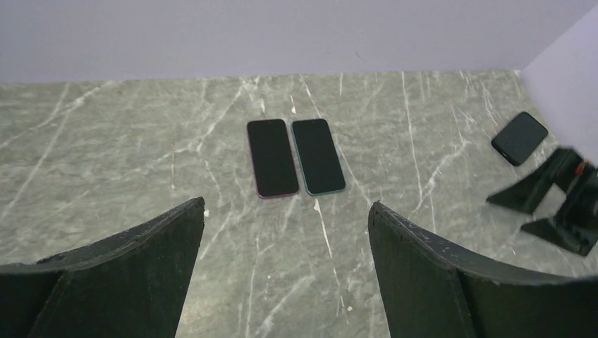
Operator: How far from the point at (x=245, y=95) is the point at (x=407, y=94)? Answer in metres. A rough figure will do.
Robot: 0.35
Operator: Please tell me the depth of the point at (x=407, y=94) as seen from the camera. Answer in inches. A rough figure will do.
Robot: 26
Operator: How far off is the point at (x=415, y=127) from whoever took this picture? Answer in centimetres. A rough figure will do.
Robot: 62
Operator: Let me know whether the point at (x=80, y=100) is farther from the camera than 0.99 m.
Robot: no
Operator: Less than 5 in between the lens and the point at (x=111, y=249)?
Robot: yes
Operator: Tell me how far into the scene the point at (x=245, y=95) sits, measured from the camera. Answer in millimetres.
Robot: 578
